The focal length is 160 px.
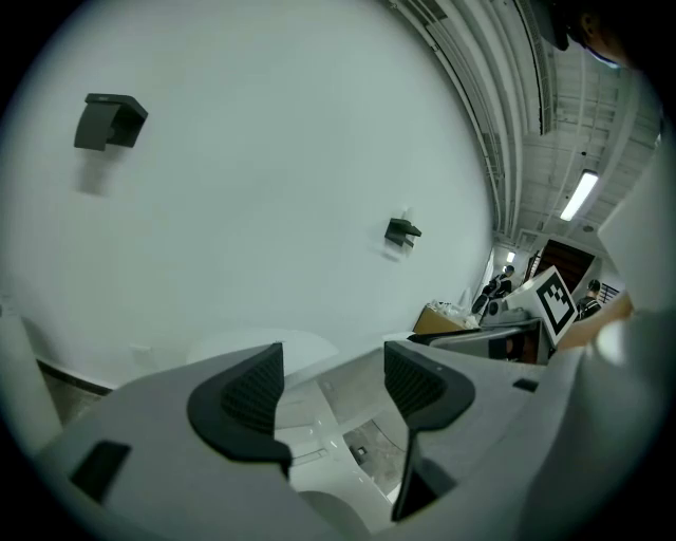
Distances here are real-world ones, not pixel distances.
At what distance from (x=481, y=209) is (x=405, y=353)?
2.780m

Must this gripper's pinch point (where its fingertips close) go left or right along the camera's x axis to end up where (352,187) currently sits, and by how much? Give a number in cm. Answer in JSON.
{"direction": "right", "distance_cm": 4.9}

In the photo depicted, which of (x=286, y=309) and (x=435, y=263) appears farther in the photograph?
(x=435, y=263)

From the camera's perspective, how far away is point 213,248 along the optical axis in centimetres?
38.8

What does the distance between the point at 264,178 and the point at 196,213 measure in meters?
0.213

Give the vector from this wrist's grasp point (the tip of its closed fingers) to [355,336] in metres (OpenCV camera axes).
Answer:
(0.098, 0.351, 0.775)

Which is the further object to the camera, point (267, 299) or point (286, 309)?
point (286, 309)

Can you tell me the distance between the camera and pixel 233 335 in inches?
12.33

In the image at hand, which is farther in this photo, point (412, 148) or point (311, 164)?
point (412, 148)

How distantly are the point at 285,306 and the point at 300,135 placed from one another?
589 mm

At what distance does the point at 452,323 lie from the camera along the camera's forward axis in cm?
111.9

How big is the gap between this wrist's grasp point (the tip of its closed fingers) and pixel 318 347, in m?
0.321

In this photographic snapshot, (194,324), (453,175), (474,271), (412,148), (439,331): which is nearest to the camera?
(194,324)

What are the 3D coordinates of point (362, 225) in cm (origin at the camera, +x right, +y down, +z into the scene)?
(10.7, -17.6, 65.4)

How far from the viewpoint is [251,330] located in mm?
351

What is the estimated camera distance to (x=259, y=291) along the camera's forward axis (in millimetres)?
502

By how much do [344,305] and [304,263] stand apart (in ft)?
1.017

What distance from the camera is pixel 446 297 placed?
67.83 inches

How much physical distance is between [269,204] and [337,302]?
0.489 m

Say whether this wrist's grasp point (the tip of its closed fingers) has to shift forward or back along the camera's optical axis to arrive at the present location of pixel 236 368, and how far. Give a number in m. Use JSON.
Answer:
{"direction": "back", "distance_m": 0.056}

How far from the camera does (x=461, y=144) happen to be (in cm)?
97.4

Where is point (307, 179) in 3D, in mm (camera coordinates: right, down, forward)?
(-94, -285, 472)

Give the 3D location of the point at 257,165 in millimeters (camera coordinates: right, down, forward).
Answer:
(-226, -289, 379)

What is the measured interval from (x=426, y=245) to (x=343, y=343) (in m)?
0.838

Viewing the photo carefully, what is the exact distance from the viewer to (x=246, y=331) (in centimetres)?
34.1

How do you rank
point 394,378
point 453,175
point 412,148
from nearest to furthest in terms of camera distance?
1. point 394,378
2. point 412,148
3. point 453,175

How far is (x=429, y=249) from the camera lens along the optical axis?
1058 mm
